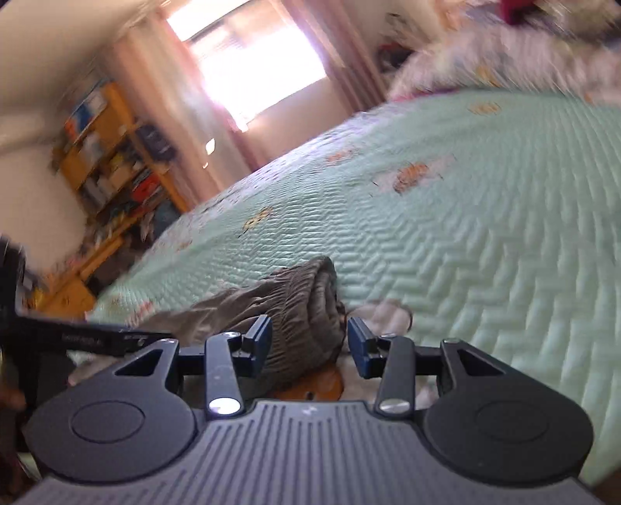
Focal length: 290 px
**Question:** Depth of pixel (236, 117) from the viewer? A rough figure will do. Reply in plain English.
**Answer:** The estimated depth of pixel (236, 117) from the camera is 2.3 meters.

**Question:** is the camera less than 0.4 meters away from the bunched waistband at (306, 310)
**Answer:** yes

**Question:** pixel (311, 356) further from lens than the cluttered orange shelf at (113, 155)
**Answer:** no

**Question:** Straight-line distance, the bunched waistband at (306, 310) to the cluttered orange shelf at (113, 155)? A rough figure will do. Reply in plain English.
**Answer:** A string stretched from the bunched waistband at (306, 310) to the cluttered orange shelf at (113, 155) would measure 2.9 meters.

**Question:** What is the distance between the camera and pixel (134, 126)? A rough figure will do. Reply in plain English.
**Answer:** From where the picture was taken, pixel (134, 126) is about 2.0 meters away.

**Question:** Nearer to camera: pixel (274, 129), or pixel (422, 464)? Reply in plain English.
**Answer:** Out of pixel (274, 129) and pixel (422, 464), closest to the camera is pixel (422, 464).

